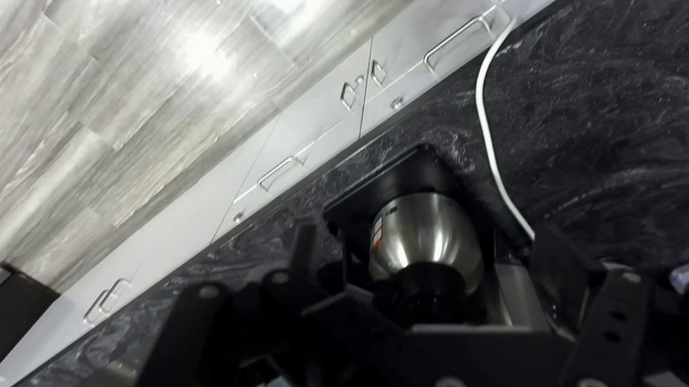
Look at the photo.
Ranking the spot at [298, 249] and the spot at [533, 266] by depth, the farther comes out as the spot at [533, 266].
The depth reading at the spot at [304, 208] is 68.4 centimetres.
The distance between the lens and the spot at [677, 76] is 50.3 centimetres.
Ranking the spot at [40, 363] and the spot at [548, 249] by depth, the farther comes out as the spot at [40, 363].
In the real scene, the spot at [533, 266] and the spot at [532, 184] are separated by 50.2 centimetres, point to point.
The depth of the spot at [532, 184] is 61.1 centimetres.
